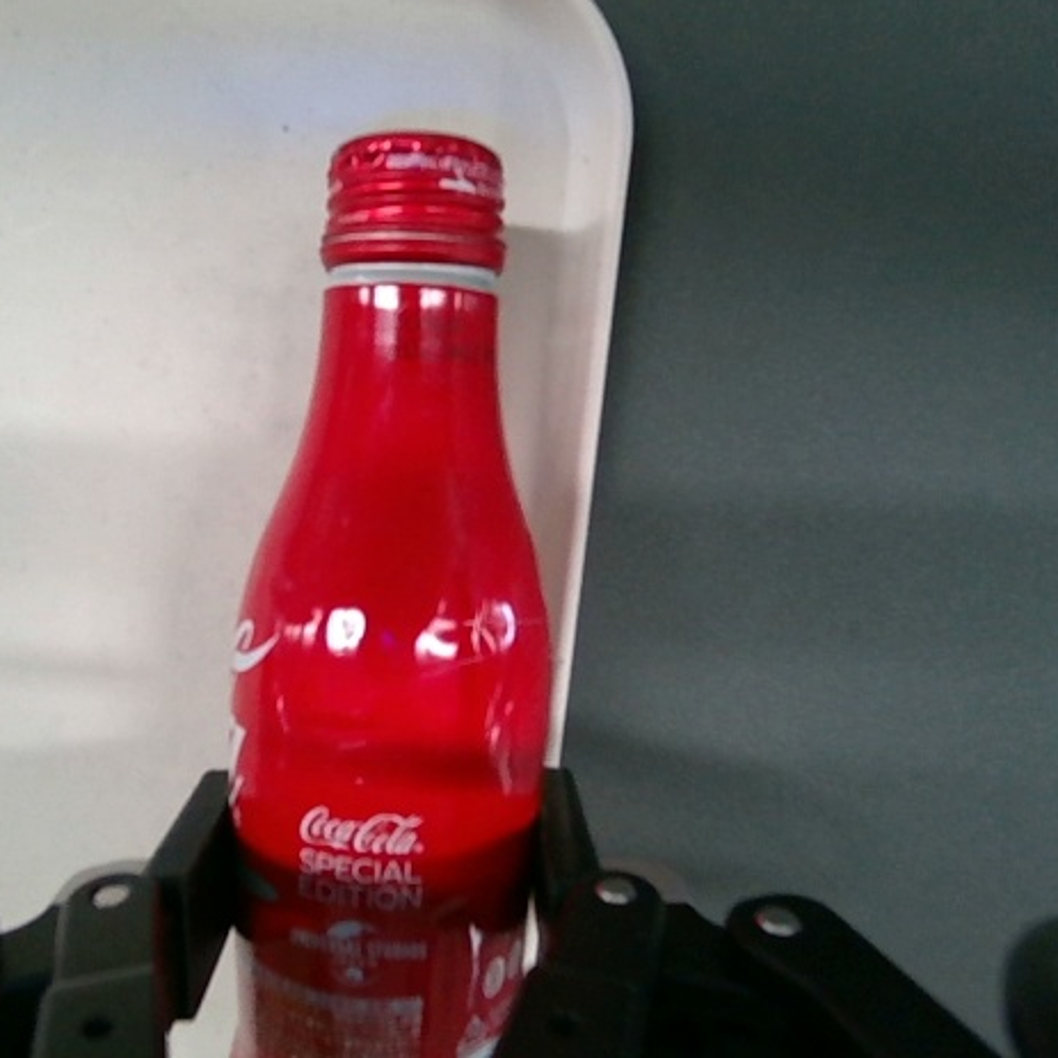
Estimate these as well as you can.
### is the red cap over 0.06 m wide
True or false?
False

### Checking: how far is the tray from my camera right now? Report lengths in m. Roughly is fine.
0.17

